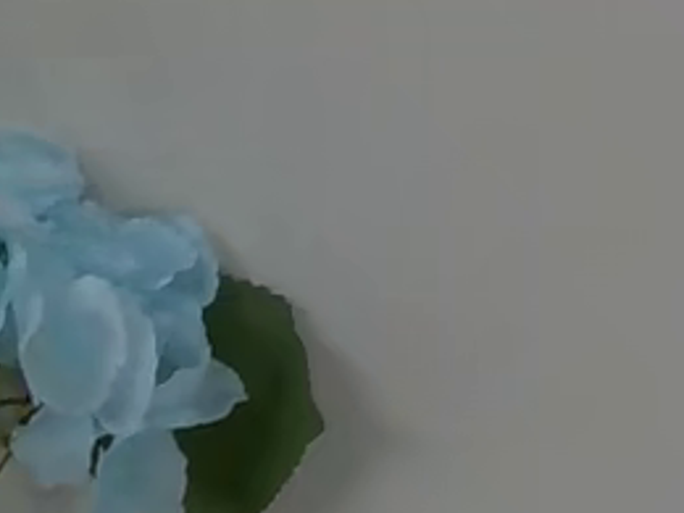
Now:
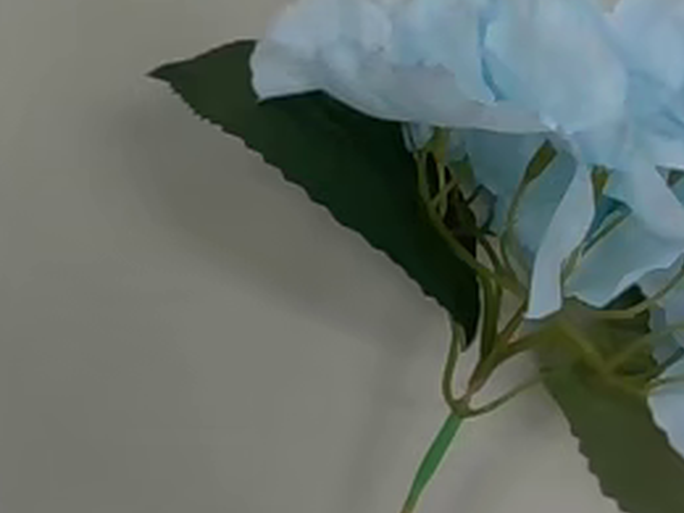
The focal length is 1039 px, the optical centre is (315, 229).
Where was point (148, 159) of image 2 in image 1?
out of view
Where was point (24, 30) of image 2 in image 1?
out of view
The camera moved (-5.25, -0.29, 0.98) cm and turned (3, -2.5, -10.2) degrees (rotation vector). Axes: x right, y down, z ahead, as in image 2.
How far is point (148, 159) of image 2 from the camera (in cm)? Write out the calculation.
Match in image 1: out of view, so can't triangulate
Estimated depth ≈ 32.7 cm
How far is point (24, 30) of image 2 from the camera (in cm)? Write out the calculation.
Match in image 1: out of view, so can't triangulate
Estimated depth ≈ 33.6 cm
